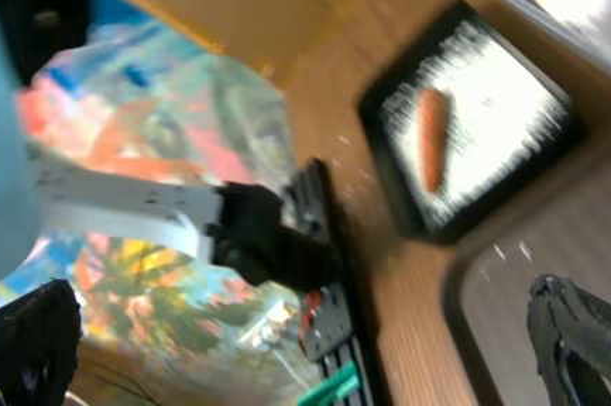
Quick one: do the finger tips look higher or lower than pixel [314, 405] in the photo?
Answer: higher
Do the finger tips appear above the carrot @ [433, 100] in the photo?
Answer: no
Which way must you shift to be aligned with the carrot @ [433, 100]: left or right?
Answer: right
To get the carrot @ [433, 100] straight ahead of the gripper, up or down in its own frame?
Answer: down
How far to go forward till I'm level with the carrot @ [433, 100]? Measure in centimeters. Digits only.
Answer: 40.9
